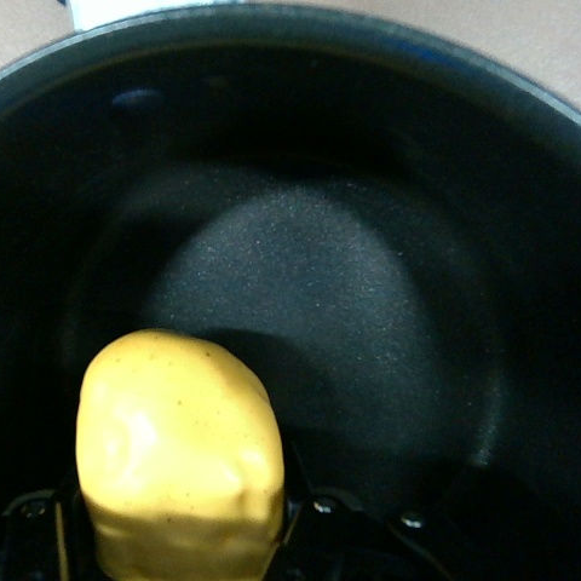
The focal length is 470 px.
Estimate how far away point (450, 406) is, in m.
0.151
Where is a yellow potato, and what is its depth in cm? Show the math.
Position in the image: (179, 459)
Endpoints: (76, 455), (281, 455)
Apparent size = 281 - 76 = 205 px
True size ≈ 5.2 cm
Distance from the camera = focal length · true size / apparent size = 470 · 5.2 / 205 = 11.9 cm
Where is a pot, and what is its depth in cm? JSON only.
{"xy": [331, 194], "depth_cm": 15.0}
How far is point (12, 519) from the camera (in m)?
0.110
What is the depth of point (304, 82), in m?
0.085
